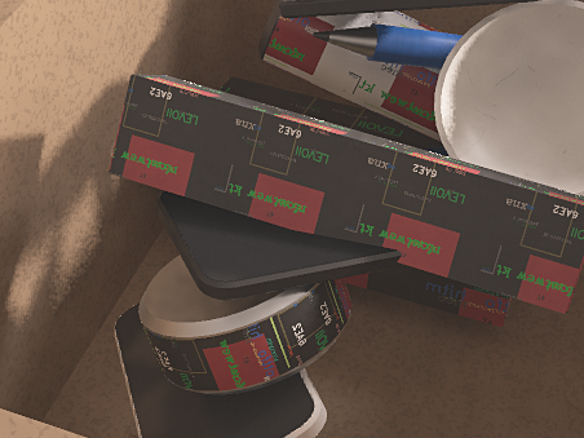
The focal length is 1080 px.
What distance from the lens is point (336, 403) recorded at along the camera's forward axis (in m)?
0.565

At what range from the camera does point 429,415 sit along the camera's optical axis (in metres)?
0.559

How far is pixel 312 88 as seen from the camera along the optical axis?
2.325ft

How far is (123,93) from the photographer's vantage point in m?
0.553

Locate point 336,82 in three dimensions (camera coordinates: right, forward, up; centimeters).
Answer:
(2.3, 55.6, 7.1)

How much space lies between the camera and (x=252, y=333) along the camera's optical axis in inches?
16.22

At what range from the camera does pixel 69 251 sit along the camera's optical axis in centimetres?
54.1

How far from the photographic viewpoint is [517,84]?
19.28 inches

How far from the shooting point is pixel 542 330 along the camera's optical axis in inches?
23.39

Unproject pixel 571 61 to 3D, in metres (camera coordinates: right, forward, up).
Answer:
(0.128, 0.486, 0.072)

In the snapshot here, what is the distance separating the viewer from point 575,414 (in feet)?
1.827
